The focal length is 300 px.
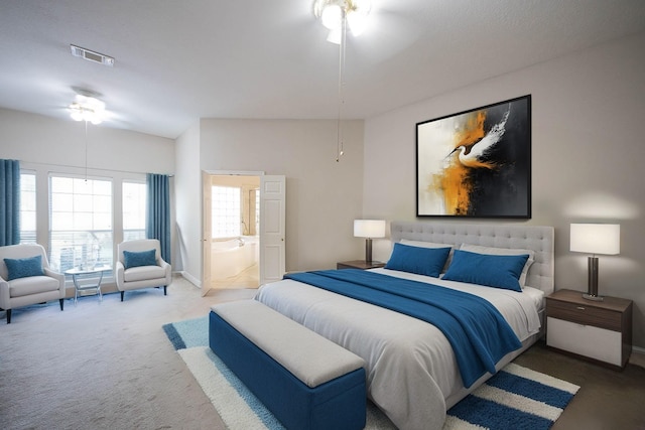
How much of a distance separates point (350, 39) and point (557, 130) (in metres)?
2.32

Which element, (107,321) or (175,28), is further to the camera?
(107,321)

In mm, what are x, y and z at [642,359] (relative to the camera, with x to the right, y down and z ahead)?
(2791, 1257, 2633)

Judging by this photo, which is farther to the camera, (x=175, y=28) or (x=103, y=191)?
(x=103, y=191)

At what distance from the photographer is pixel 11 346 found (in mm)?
2990

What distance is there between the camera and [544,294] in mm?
3027

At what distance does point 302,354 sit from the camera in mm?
1846

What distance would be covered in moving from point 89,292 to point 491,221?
618 centimetres

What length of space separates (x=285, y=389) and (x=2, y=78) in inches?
189

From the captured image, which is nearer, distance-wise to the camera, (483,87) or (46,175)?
(483,87)

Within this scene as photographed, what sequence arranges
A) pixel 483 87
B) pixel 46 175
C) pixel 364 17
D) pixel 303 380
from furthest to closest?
pixel 46 175
pixel 483 87
pixel 364 17
pixel 303 380

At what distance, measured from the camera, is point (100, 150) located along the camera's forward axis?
17.9 ft

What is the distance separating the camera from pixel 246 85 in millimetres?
3803

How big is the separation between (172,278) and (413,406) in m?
5.75

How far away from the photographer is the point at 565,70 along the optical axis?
305 centimetres

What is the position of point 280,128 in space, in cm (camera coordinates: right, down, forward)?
(-72, -149, 520)

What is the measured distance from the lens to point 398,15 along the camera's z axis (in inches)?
96.6

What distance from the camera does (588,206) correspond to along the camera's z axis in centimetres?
294

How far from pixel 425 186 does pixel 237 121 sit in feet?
10.8

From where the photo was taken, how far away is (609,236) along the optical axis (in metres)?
2.57

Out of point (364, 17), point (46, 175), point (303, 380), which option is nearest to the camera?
point (303, 380)

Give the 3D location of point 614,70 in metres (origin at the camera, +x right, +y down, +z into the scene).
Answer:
(2.70, -1.33, 2.79)

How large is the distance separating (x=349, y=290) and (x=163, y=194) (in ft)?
16.3
